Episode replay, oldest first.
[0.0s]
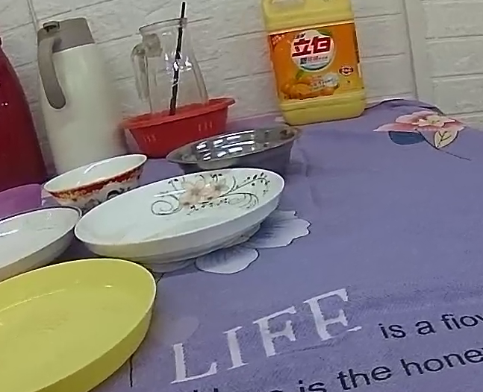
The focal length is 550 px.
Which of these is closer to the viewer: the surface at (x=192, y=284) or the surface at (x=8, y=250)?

the surface at (x=192, y=284)

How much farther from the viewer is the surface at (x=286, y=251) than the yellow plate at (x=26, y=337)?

approx. 5.4 cm

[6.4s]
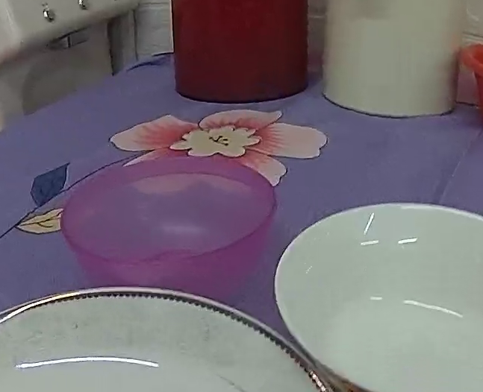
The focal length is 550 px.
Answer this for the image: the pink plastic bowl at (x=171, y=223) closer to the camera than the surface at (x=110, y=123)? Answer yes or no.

yes

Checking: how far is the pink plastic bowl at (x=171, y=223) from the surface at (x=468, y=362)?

approx. 16.8 cm

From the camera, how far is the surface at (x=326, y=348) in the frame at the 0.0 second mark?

approx. 26.1 cm

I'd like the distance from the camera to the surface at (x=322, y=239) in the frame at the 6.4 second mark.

approx. 21.8 cm

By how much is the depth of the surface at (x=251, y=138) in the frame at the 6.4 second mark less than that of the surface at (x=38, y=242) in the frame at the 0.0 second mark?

9.0 cm

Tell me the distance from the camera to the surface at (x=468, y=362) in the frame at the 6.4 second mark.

approx. 19.9 cm

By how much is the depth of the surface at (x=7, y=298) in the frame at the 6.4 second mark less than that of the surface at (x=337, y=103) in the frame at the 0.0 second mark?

61.9 cm

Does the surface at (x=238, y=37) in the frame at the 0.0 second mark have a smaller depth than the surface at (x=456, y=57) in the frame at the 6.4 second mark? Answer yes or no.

no

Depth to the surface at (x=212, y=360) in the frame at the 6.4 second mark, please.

approx. 19.9 cm

